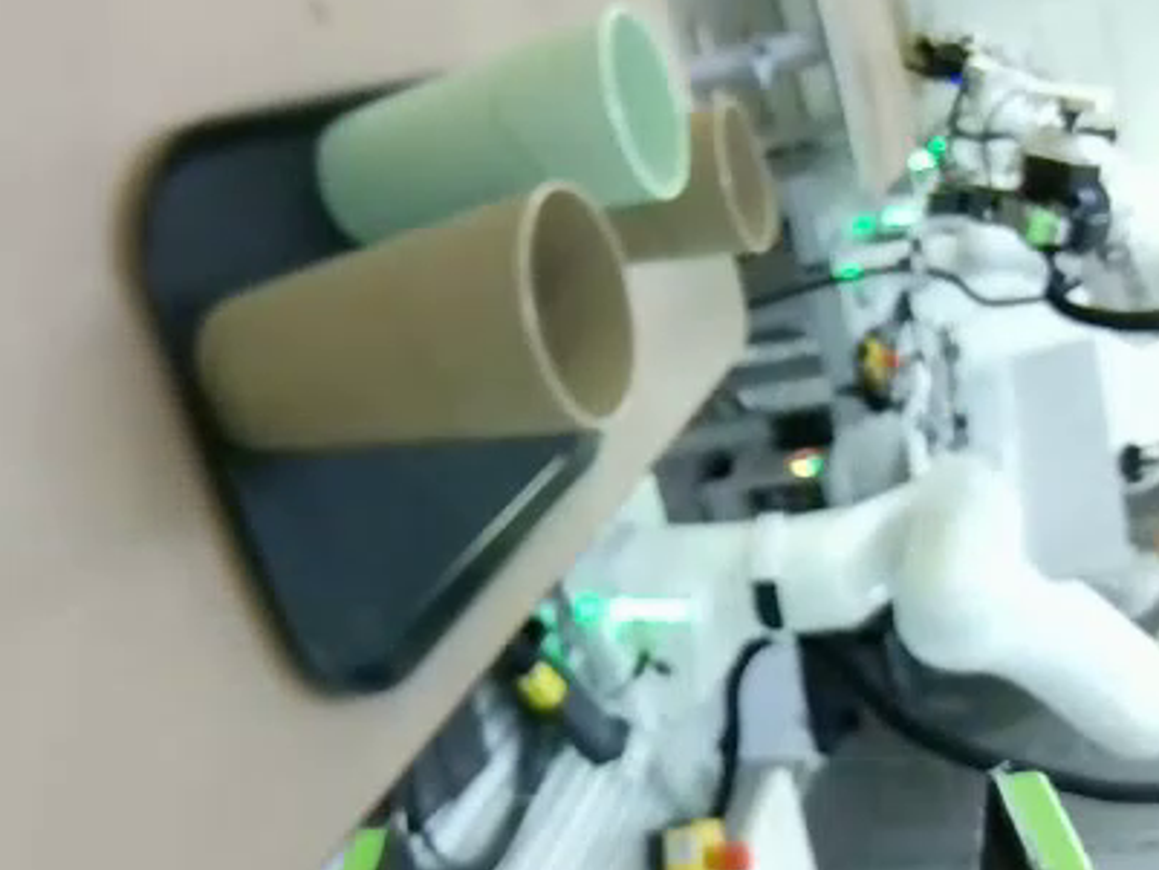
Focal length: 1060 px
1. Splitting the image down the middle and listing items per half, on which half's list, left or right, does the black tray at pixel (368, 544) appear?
left
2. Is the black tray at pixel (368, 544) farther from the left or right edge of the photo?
right
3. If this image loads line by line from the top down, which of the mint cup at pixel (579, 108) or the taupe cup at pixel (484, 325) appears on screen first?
the mint cup
